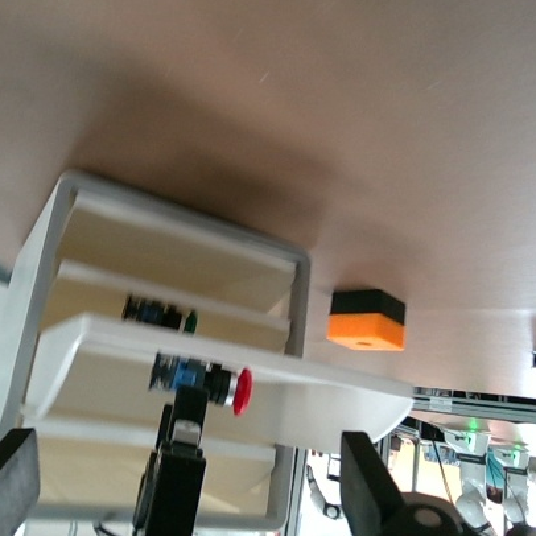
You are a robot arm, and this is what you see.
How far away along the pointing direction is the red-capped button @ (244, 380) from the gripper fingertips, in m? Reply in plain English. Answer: Measured along the approach axis, the fingertips are short of the red-capped button @ (244, 380) by 0.23 meters.
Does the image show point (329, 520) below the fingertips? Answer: Yes.
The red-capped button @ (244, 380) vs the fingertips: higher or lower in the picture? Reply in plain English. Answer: The red-capped button @ (244, 380) is higher in the picture.
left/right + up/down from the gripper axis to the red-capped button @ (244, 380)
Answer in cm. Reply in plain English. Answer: In the tool frame, pointing the fingers straight at the red-capped button @ (244, 380) calls for a shift of 3 centimeters to the right and 5 centimeters down.
